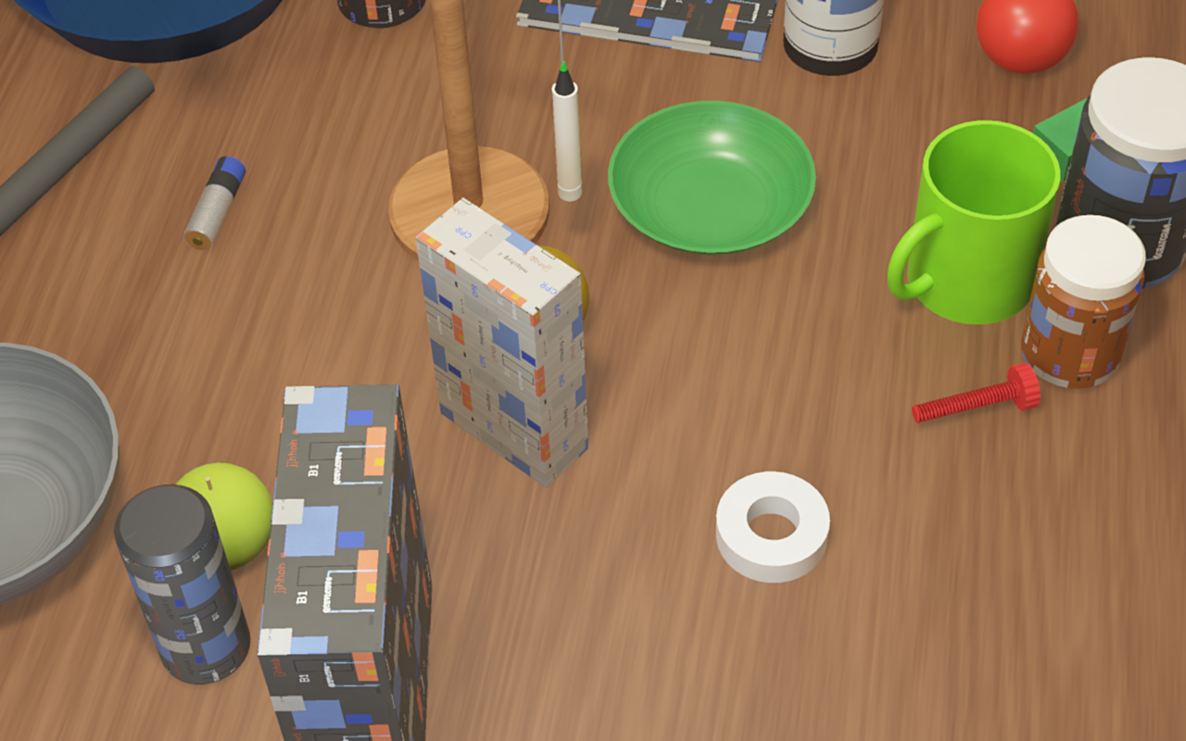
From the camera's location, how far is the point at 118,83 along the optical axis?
1.448m

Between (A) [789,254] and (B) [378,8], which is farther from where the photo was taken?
(B) [378,8]

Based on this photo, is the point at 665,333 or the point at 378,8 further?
the point at 378,8

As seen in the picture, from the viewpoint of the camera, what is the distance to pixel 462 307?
1.175m

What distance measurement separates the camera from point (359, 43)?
4.936ft

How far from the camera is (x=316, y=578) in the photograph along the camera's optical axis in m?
0.986

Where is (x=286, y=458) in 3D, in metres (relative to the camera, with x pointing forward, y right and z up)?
(1.030, -0.155, -0.045)

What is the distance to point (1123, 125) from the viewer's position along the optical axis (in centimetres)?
124.5

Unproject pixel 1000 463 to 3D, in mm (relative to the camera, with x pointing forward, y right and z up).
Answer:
(1258, 251, -57)

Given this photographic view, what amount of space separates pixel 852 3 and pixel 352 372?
43.5cm

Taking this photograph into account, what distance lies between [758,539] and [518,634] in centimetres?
15.2

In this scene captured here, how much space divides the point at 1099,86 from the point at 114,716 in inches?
27.73

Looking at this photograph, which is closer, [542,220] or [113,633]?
[113,633]

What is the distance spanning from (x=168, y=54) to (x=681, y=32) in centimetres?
37.4

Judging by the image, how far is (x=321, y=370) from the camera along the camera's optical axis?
4.321 ft

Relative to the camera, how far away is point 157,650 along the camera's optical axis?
1166 millimetres

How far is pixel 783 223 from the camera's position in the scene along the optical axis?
4.464 ft
